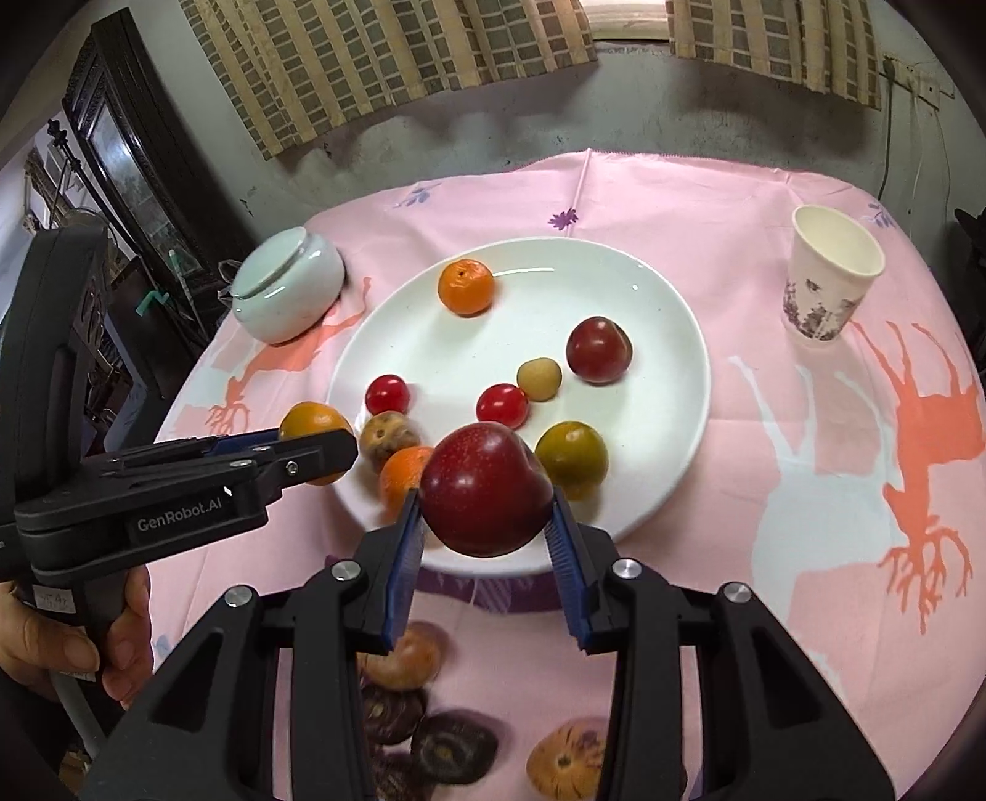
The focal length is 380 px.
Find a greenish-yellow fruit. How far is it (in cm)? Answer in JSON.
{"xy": [572, 459], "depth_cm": 17.9}
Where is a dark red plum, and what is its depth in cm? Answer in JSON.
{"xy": [487, 487], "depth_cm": 10.2}
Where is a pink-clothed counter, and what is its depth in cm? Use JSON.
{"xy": [770, 493], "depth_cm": 16.6}
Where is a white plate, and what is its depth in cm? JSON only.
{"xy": [666, 394], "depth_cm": 21.0}
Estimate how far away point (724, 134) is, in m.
0.563
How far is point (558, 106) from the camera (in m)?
0.651
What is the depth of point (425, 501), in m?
0.109
